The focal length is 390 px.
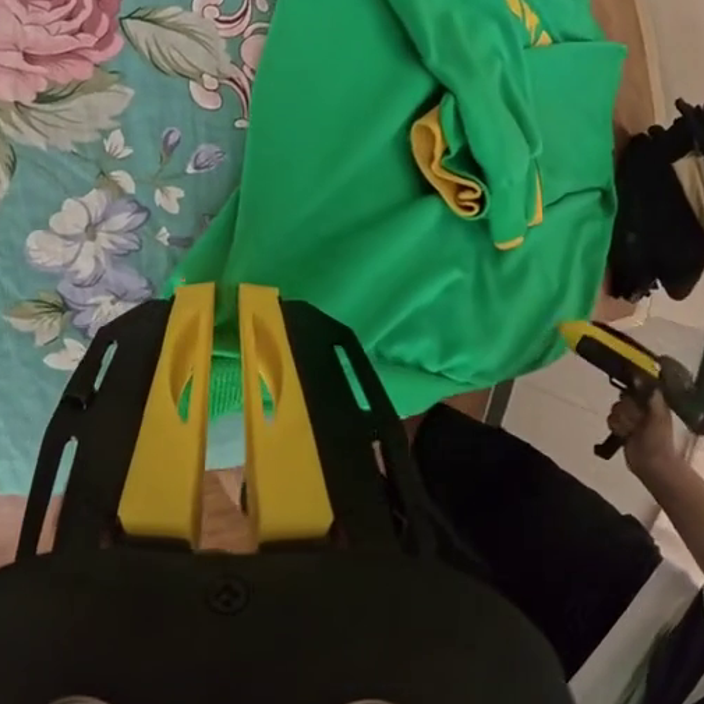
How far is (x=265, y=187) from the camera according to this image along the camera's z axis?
205 millimetres

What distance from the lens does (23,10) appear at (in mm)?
98

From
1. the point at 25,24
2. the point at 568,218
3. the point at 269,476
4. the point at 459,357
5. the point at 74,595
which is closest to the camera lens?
the point at 74,595

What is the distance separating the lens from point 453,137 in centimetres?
26.2

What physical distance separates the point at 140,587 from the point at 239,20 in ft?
0.88

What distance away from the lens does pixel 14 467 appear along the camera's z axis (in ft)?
0.57

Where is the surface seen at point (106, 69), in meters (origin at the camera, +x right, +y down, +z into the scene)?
(-0.121, -0.148, 0.140)

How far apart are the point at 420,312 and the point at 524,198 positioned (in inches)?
6.00

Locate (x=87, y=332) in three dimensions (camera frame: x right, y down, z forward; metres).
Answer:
(-0.140, -0.007, 0.176)

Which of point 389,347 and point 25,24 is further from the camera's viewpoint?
point 389,347

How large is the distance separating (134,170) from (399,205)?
18.1cm

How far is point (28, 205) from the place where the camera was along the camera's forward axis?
0.14 meters

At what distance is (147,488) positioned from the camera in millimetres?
63

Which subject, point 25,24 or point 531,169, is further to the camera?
point 531,169

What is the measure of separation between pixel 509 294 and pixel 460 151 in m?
0.16

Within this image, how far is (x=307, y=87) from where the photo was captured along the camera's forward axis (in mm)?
204

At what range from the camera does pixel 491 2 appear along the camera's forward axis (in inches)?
11.19

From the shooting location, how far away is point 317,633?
1.95 inches

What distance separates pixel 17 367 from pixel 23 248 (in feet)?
0.22

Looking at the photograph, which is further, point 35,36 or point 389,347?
point 389,347

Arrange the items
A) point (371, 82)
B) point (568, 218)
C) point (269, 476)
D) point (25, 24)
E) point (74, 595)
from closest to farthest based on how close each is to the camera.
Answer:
point (74, 595)
point (269, 476)
point (25, 24)
point (371, 82)
point (568, 218)

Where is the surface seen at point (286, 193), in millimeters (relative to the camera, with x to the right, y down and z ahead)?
(-36, -93, 215)

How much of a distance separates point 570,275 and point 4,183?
0.59m
